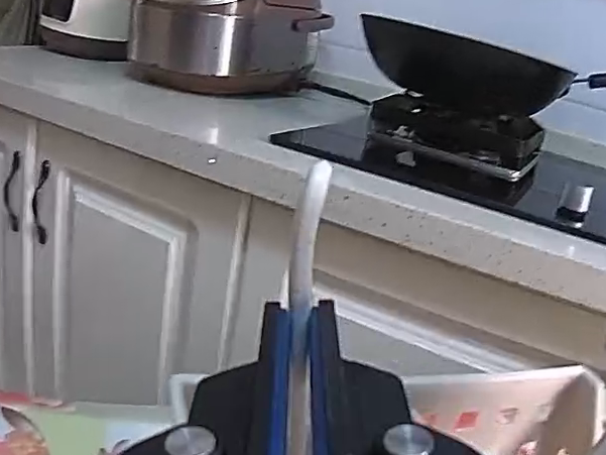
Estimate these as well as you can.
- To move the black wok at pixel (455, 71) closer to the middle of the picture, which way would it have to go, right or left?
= left
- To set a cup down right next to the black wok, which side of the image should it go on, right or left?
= right
